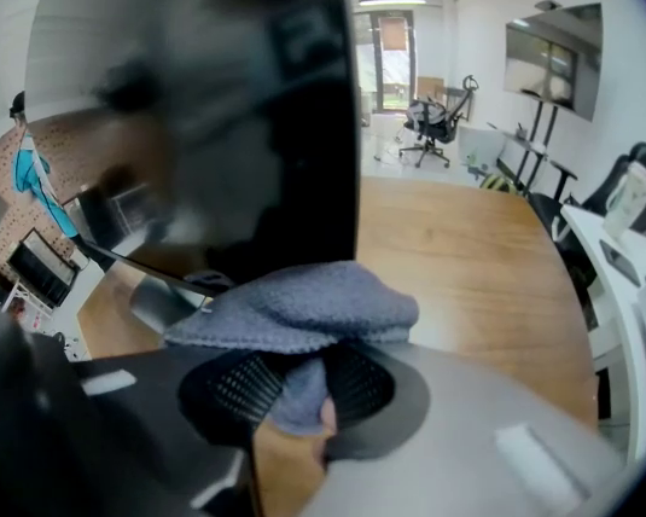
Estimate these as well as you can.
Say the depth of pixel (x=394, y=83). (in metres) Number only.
3.016
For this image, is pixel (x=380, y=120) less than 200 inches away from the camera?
yes
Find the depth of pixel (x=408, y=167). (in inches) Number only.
70.4
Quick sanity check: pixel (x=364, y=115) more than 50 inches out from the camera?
yes
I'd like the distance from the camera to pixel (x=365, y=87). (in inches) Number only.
129.5
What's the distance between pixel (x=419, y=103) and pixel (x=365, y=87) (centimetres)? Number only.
325.3
